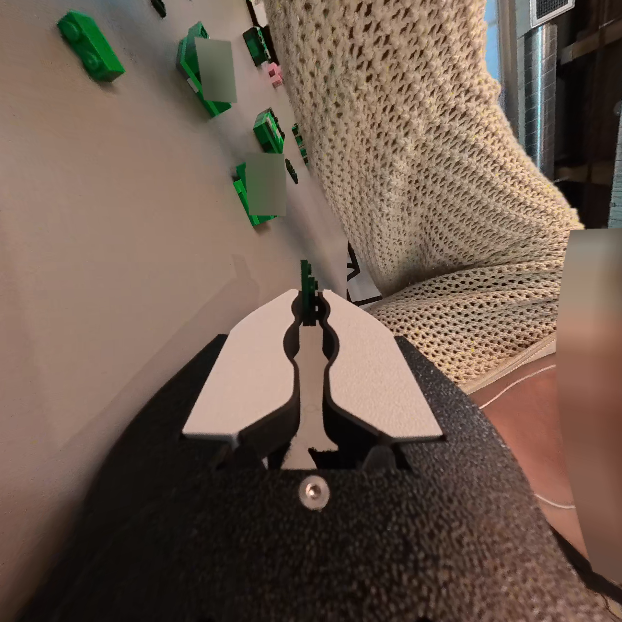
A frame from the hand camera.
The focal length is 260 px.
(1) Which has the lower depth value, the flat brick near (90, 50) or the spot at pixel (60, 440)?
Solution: Closer: the spot at pixel (60, 440)
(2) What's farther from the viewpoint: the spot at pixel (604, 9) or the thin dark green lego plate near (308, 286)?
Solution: The spot at pixel (604, 9), it's more distant.
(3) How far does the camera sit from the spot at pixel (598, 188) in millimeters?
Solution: It's roughly 2926 millimetres from the lens.
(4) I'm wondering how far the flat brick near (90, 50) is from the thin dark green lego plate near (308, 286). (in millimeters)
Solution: Somewhere around 117 millimetres.
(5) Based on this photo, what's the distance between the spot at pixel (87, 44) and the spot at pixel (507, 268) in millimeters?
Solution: I get 363 millimetres.
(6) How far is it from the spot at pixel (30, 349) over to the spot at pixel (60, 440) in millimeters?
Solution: About 23 millimetres, straight-line.
